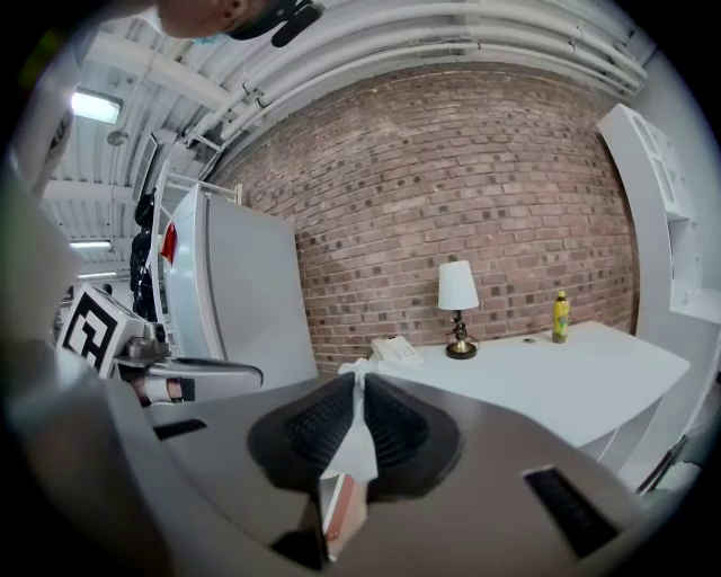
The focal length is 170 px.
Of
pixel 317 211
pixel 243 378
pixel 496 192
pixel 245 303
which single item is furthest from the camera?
pixel 317 211

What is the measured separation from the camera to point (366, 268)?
2.822 feet

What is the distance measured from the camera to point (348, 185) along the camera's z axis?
845mm

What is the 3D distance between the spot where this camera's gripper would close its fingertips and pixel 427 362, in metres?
0.648

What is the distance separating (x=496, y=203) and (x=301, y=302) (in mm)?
1126

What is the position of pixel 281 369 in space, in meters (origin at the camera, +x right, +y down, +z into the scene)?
(-0.388, 0.368, 0.687)

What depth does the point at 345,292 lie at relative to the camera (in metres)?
0.909

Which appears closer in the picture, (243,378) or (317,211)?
(243,378)

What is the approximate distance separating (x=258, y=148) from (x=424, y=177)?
1410 mm

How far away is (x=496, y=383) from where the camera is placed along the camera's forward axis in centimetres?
41.0

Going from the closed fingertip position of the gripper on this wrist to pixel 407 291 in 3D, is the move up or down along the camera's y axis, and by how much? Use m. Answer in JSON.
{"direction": "up", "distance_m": 0.042}

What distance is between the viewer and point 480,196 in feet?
2.154

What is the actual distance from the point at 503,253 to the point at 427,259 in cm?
36.7

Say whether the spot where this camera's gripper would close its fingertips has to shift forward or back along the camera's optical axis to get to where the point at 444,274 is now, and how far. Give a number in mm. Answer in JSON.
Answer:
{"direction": "forward", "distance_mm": 513}

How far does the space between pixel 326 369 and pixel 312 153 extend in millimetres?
1392

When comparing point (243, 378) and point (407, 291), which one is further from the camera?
point (407, 291)

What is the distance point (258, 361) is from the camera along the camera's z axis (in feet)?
1.913

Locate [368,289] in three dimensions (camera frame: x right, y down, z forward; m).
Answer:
(0.018, 0.000, 0.867)

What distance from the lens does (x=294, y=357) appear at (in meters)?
0.785

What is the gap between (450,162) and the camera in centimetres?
67.8

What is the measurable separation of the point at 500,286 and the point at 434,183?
59.1 cm

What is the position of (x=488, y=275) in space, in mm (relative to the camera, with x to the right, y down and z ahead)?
(572, -63, 686)

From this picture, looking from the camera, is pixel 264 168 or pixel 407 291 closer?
pixel 407 291

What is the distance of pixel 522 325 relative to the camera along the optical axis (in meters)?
0.647

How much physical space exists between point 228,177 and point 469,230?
81.09 inches

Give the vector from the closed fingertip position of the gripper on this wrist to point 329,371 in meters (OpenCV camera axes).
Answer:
(-0.221, 0.468, 0.888)

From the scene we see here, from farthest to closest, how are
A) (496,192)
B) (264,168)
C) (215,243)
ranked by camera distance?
(264,168), (496,192), (215,243)
